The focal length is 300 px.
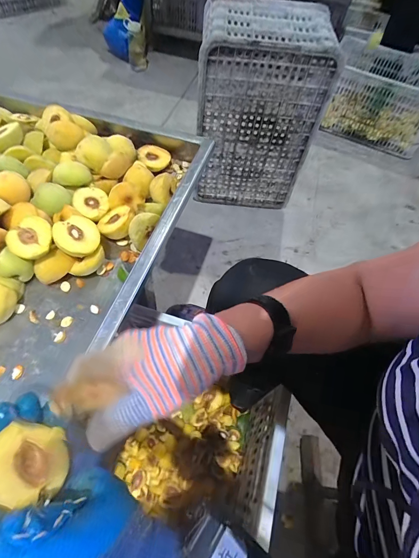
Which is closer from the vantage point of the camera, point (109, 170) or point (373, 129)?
point (109, 170)

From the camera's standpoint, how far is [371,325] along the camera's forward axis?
12.61 inches

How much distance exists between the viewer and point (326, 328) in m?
0.325

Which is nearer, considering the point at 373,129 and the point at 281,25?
the point at 281,25

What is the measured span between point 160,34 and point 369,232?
209.6 centimetres

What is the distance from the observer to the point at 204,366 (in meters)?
0.239

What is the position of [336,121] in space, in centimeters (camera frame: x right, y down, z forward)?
(59.3, -74.4, 141.6)

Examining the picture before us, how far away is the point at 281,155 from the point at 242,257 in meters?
0.344

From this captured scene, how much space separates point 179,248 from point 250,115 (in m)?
0.441

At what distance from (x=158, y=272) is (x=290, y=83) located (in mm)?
620

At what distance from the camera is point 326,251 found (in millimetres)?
1069

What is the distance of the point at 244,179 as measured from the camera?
1.029 metres

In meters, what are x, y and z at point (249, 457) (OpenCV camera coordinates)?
(0.073, 0.325, 0.554)

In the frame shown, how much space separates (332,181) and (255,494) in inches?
45.88

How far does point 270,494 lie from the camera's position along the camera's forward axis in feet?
1.388

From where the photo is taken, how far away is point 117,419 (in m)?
0.216

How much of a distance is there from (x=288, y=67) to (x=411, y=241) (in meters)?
0.767

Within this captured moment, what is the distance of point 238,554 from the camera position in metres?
0.193

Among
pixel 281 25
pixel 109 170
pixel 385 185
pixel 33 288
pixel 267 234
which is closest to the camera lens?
pixel 33 288

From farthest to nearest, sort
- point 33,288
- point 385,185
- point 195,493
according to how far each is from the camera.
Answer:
point 385,185 > point 195,493 > point 33,288

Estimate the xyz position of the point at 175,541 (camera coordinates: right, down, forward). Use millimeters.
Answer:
(-24, 182, 210)

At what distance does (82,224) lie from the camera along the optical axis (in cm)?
41.5

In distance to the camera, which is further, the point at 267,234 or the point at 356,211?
the point at 356,211
